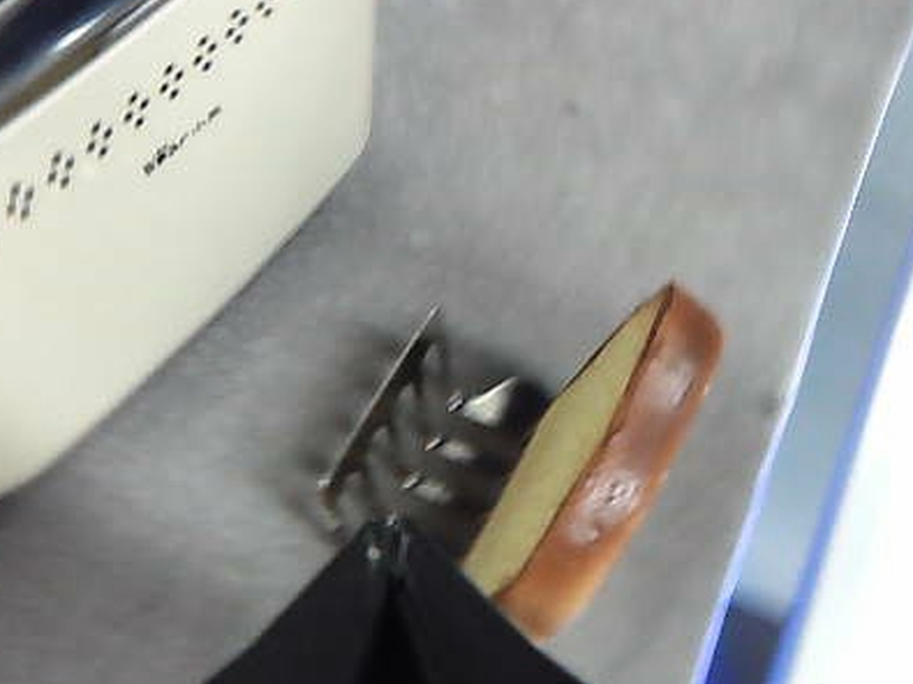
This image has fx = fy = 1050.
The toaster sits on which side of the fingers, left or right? left
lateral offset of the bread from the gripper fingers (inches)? 1.9 in right
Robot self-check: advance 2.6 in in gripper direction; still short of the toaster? yep
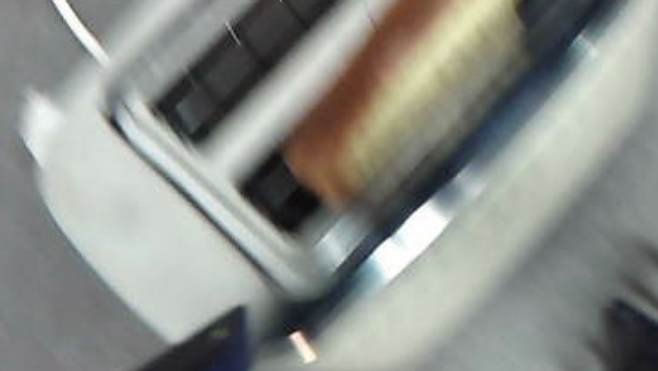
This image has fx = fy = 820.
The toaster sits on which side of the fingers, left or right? left
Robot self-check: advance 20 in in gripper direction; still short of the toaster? nope
